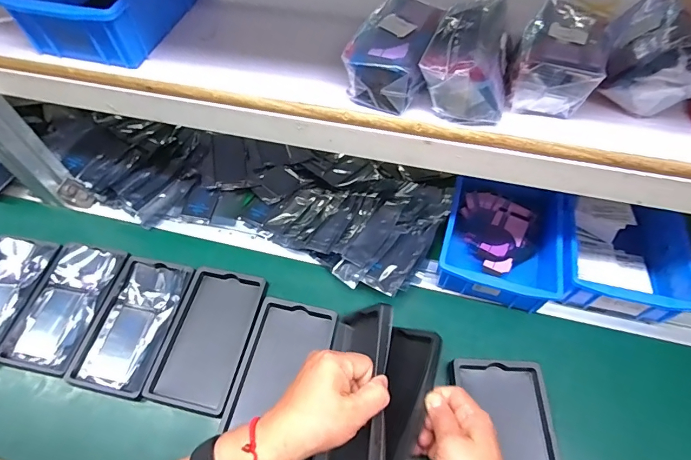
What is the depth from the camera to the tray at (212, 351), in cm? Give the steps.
Opposite edges: (233, 272), (183, 408)
Actual span across the line of sight ~ 17.1 cm
Apparent span = sqrt((233 - 183)**2 + (408 - 272)**2) = 145 px
Focal length ~ 410 px
Distance from the camera = focal length * actual span / apparent span = 410 * 17.1 / 145 = 48.4 cm
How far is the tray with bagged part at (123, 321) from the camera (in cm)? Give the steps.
Opposite edges: (159, 262), (100, 392)
Actual span across the line of sight ~ 17.1 cm
Apparent span = sqrt((159 - 100)**2 + (392 - 262)**2) = 143 px
Distance from the camera = focal length * actual span / apparent span = 410 * 17.1 / 143 = 49.0 cm
